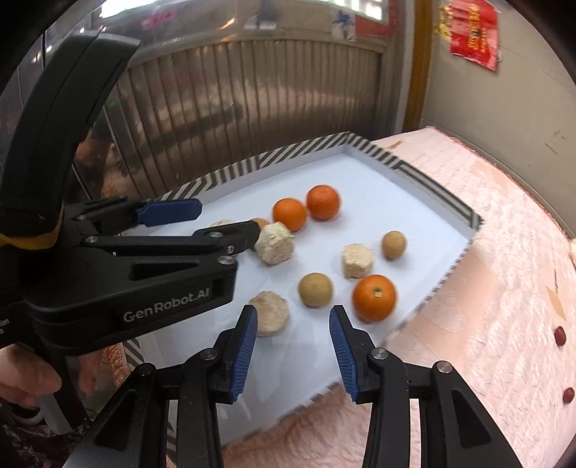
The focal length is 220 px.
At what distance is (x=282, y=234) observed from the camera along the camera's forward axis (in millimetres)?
165

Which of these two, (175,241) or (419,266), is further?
(419,266)

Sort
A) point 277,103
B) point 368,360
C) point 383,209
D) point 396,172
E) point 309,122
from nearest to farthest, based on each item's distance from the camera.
point 368,360
point 383,209
point 396,172
point 277,103
point 309,122

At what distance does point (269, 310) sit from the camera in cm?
13.9

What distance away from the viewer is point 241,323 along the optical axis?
98mm

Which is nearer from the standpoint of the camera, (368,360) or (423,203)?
(368,360)

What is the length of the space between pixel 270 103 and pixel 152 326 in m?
0.41

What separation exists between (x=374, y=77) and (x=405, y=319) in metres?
0.60

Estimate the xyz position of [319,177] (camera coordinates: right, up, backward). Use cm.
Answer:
(3.9, 9.9, -26.6)

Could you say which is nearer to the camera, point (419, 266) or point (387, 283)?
point (387, 283)

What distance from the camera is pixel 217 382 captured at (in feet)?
0.21

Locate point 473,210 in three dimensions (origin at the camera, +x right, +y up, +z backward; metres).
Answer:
(0.199, 0.049, -0.175)

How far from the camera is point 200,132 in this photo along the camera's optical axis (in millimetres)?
300

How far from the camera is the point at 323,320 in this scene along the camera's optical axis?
0.15 metres

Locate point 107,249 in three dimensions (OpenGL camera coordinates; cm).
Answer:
(-7.1, 0.2, -6.5)

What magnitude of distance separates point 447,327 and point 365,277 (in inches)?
3.51

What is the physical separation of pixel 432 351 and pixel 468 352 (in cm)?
3.9

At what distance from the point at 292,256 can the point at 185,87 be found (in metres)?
0.30

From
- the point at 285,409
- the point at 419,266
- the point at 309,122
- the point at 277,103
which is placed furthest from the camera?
the point at 309,122

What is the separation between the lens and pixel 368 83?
1.375ft

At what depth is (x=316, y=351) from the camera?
139 mm

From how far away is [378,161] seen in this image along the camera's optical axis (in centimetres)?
26.3
